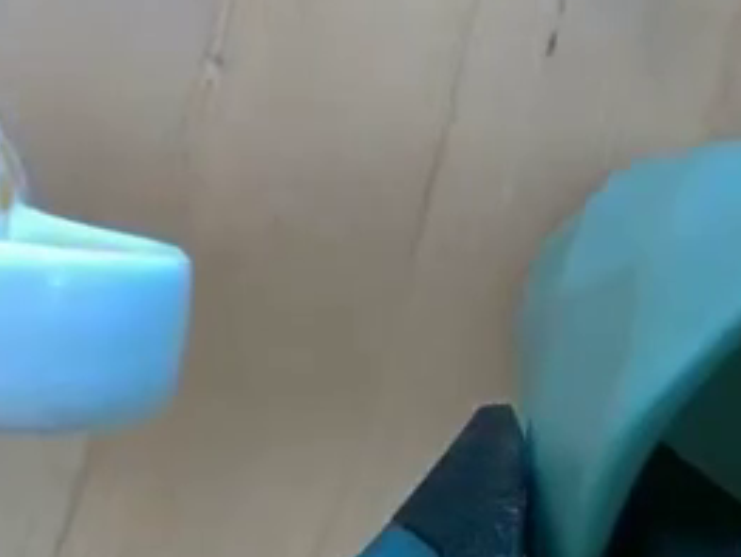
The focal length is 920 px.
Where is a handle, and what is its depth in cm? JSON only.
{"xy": [12, 332], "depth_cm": 7.9}
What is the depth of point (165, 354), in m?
0.097
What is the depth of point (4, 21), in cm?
15.9
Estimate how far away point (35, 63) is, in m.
0.160
